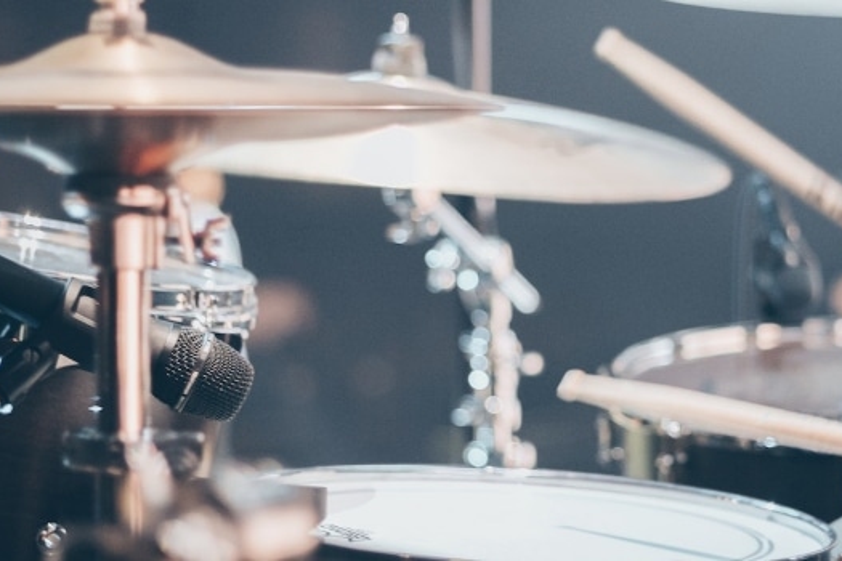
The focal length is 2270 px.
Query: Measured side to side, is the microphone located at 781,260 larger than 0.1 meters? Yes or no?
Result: no
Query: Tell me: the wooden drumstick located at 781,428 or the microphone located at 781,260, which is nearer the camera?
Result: the wooden drumstick
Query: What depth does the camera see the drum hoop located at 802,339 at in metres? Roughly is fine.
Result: 2.0 meters
